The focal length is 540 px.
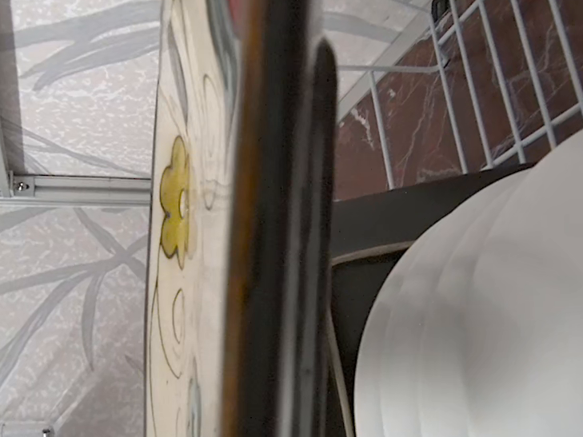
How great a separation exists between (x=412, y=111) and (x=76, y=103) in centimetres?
37.5

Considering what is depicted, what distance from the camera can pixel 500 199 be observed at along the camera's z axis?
0.221 metres

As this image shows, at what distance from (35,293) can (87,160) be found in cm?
19.1

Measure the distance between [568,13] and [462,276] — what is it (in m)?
0.246

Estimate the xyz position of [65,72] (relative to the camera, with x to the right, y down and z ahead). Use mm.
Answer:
(-238, -141, 561)

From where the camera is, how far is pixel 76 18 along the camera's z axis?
492 mm

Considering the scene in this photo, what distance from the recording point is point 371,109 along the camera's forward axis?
580 mm

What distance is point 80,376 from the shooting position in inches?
28.91

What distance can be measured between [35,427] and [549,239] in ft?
2.014

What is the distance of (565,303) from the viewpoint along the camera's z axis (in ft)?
0.572

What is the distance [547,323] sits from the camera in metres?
0.174

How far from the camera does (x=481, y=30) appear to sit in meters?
0.435

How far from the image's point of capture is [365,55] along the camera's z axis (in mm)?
593

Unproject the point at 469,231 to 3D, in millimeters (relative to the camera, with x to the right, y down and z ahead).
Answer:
(70, 6, 220)

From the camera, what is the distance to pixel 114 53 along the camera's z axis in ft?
1.796

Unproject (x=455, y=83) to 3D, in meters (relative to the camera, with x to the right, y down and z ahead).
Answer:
(0.135, -0.104, 0.462)
